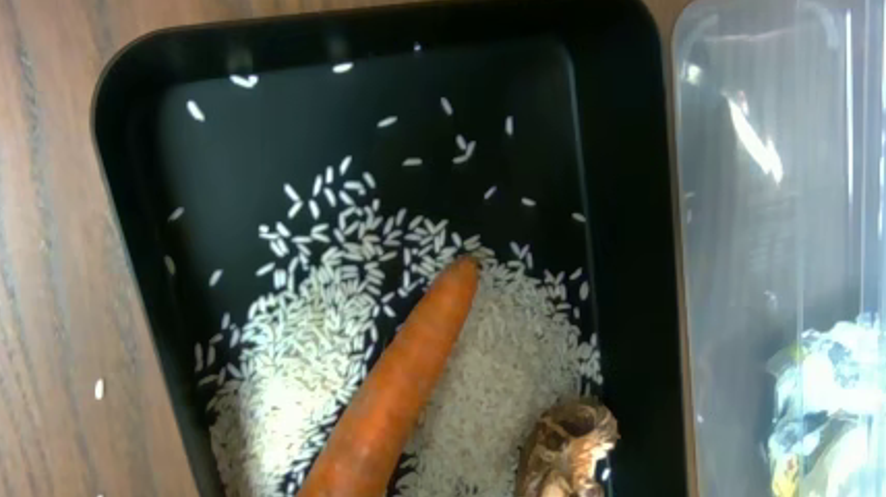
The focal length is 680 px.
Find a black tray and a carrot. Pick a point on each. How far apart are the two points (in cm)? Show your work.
Black tray: pixel (545, 56), depth ≈ 25.8 cm
Carrot: pixel (342, 491), depth ≈ 23.4 cm
Offset in the image plane ≈ 17.8 cm
Depth offset = 25.8 - 23.4 = 2.4 cm
Total distance = sqrt(offset in the image plane^2 + depth offset^2) = sqrt(17.8^2 + 2.4^2) = 18.0 cm
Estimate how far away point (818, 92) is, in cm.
31.6
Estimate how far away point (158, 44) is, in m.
0.177
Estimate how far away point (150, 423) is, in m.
0.230
